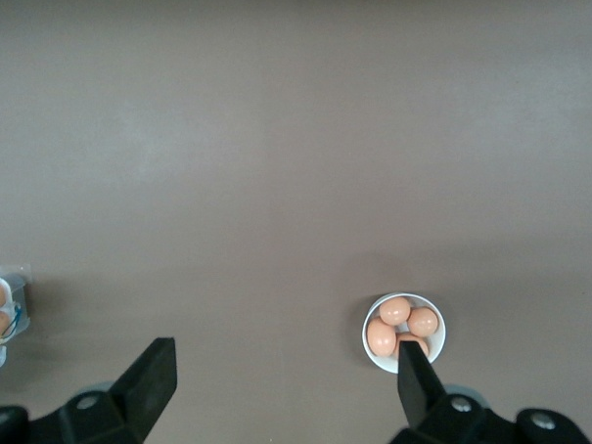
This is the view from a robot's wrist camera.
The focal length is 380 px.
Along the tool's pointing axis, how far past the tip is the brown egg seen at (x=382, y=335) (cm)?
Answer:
35.8
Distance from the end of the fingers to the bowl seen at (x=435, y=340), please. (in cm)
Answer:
44.6
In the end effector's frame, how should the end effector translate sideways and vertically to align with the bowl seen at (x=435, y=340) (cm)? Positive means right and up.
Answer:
(18.9, -17.3)
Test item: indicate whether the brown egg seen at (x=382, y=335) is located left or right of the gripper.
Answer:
right
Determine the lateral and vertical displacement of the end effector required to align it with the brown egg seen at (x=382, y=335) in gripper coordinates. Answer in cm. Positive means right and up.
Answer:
(10.9, -16.1)
